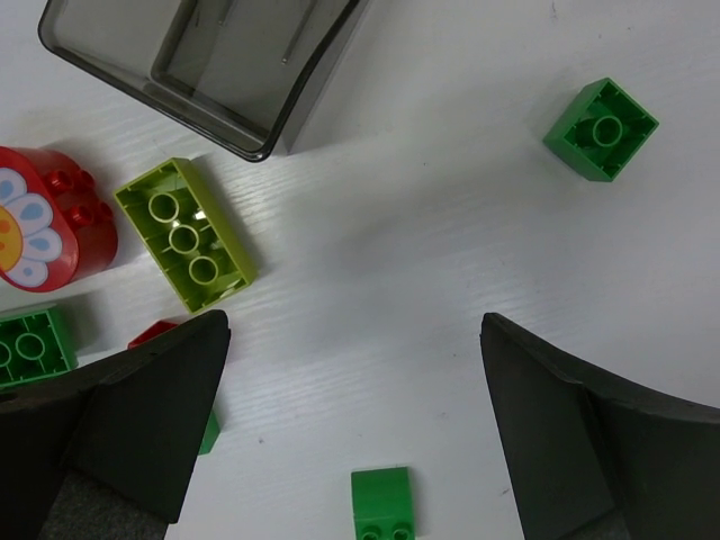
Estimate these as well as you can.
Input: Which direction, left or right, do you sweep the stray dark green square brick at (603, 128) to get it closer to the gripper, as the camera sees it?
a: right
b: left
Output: b
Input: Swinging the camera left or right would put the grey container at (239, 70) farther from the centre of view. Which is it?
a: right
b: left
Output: a
